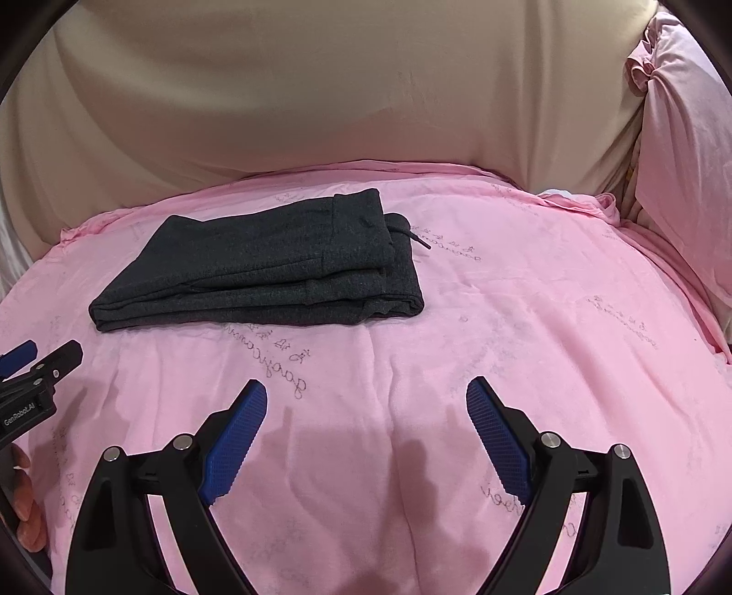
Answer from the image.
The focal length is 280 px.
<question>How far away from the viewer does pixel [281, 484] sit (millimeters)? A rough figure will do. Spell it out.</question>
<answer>one hundred twenty-six millimetres</answer>
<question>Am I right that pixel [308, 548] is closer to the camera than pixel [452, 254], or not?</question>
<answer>yes</answer>
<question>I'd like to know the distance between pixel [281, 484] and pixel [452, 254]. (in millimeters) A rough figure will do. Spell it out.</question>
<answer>two hundred fifty-four millimetres</answer>
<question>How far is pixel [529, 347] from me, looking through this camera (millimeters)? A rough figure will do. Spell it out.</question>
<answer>one hundred eighty-three millimetres</answer>
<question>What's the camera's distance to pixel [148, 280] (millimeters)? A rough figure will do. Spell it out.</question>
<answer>two hundred seven millimetres</answer>
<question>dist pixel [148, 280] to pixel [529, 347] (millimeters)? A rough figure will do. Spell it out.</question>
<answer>three hundred twenty-nine millimetres</answer>
